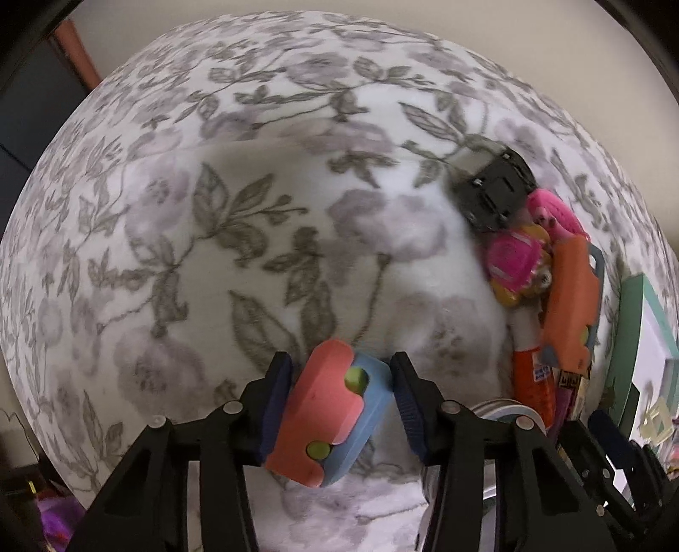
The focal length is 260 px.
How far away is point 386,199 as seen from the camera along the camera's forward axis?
143 mm

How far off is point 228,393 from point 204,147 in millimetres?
158

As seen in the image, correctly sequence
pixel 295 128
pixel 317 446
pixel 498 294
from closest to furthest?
pixel 317 446, pixel 498 294, pixel 295 128

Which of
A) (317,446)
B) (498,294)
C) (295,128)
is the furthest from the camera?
(295,128)

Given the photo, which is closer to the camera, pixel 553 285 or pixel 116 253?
pixel 553 285

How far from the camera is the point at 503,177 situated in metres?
0.12

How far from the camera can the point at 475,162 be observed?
0.15 m

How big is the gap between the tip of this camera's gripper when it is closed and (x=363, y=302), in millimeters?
32

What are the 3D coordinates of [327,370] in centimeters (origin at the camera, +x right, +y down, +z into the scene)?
(-0.4, 3.3, 10.6)

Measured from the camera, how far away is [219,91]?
0.17m

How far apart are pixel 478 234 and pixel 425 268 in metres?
0.04

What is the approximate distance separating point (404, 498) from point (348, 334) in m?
0.10

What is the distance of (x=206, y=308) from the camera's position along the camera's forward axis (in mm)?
130

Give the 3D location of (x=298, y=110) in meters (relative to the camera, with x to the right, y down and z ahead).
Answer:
(-0.030, -0.136, 0.160)

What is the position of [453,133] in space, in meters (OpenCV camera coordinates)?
(0.087, -0.120, 0.156)

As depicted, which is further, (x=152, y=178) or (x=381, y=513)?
(x=152, y=178)

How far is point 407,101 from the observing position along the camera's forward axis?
0.535 ft

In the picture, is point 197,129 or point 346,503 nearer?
point 346,503

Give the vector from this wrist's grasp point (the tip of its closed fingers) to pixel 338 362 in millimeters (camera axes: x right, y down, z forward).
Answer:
(0, -5, -23)

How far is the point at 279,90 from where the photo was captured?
16.6 centimetres

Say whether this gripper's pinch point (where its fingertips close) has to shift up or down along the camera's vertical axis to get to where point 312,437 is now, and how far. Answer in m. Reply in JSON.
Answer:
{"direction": "down", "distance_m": 0.027}

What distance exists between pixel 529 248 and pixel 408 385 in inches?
3.49

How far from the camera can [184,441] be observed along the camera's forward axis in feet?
0.20

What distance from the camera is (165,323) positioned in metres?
0.13

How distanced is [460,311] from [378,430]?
0.251ft

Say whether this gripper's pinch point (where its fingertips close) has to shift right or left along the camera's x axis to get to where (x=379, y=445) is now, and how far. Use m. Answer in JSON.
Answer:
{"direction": "right", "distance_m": 0.021}

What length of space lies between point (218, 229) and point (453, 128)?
0.18 m
